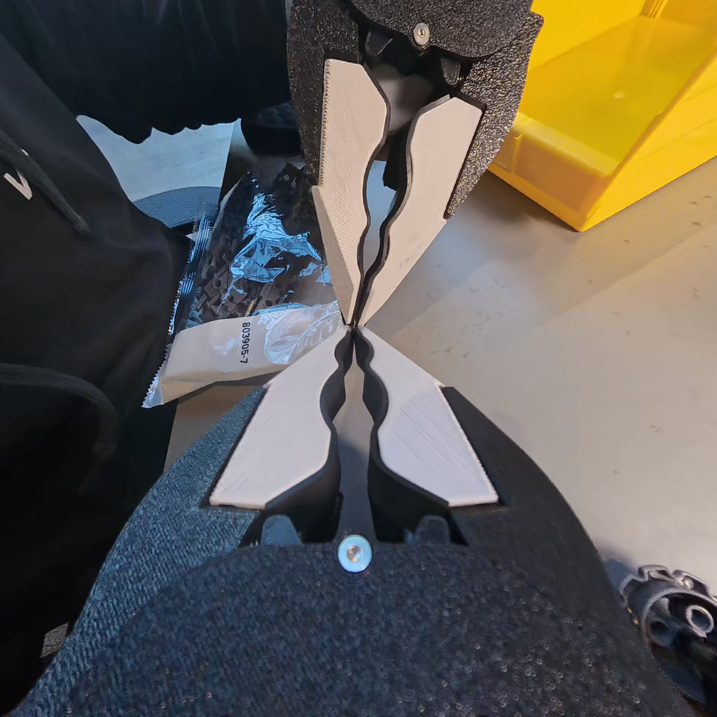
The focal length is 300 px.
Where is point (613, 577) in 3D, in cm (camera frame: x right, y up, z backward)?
(10.6, -9.1, -12.5)

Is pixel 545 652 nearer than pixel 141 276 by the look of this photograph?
Yes

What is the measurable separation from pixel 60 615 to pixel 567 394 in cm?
34.3

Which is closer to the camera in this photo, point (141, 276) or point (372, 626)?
point (372, 626)

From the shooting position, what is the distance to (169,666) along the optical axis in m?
0.040

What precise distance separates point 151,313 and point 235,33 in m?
0.205

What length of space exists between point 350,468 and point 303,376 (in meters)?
0.083

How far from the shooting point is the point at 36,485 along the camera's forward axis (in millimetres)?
158

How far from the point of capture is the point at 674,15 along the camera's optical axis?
0.288 metres

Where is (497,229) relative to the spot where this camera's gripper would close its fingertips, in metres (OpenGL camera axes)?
(0.101, 0.079, -0.066)

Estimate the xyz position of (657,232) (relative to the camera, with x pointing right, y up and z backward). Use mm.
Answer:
(193, 82, -194)

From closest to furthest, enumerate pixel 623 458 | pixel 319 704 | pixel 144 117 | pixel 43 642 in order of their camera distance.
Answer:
1. pixel 319 704
2. pixel 623 458
3. pixel 43 642
4. pixel 144 117

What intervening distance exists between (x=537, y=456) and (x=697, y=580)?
0.061 metres

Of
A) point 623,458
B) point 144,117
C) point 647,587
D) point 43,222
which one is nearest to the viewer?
point 647,587

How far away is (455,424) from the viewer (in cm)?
8.2

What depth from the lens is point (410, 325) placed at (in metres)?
0.196

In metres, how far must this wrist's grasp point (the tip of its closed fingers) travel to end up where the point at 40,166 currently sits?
0.215

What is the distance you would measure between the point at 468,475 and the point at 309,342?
0.411 ft

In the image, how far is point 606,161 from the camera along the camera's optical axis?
16.0cm

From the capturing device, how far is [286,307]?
207 millimetres

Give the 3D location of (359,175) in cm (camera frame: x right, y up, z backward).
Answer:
(0.1, 7.4, -12.2)

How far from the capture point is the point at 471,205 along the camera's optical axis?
0.768ft

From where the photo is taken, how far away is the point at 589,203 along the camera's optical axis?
171 millimetres

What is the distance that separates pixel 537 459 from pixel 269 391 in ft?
0.444

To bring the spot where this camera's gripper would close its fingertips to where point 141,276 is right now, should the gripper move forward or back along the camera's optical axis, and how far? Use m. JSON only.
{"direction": "forward", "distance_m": 0.060}

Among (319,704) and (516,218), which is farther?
(516,218)

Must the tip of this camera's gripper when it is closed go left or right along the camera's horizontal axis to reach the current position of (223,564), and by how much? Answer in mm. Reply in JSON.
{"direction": "left", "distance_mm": 22}
